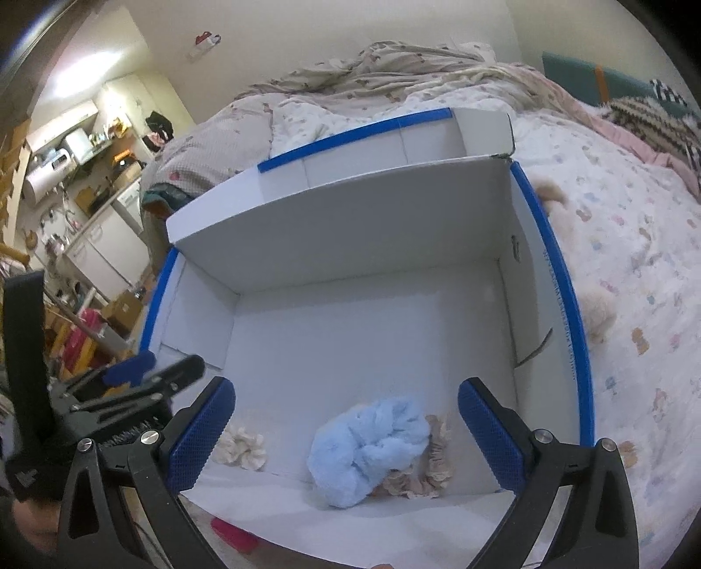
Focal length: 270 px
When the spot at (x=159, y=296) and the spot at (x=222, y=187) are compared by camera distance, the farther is the spot at (x=222, y=187).
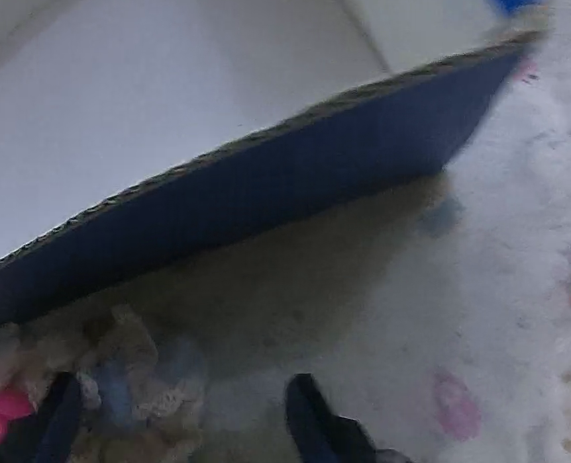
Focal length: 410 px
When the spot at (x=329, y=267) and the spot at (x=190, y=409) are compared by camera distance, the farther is the spot at (x=329, y=267).
